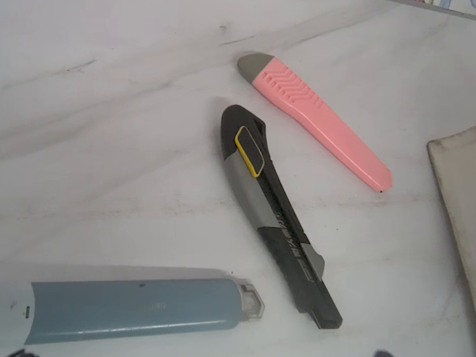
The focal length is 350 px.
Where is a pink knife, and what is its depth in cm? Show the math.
Position in the image: (272, 78)
Edges: (245, 55), (392, 180)
Size in the image = sqrt((392 - 245)^2 + (180 - 55)^2) = 193 px
True size: about 15.6 cm
Distance = focal length * true size / size in the image = 350 * 15.6 / 193 = 28.3 cm
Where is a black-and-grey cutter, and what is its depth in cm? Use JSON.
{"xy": [251, 172], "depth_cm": 23.7}
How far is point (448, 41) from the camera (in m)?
0.419
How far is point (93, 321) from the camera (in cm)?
18.0
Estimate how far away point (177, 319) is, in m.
0.195
